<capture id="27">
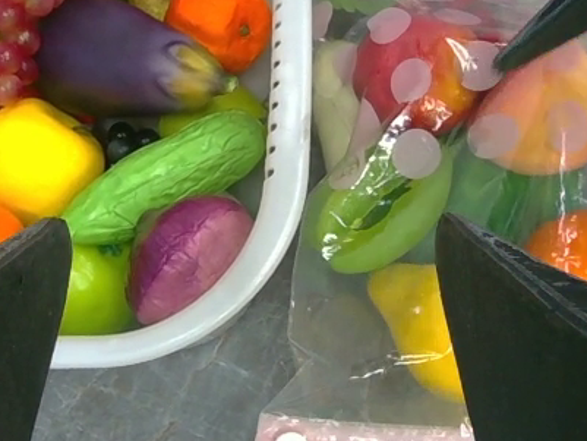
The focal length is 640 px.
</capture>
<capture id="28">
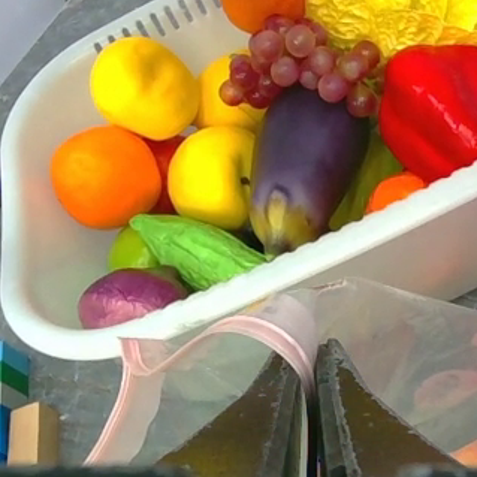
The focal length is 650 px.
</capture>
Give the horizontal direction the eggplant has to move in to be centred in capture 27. right
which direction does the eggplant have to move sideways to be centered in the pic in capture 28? left
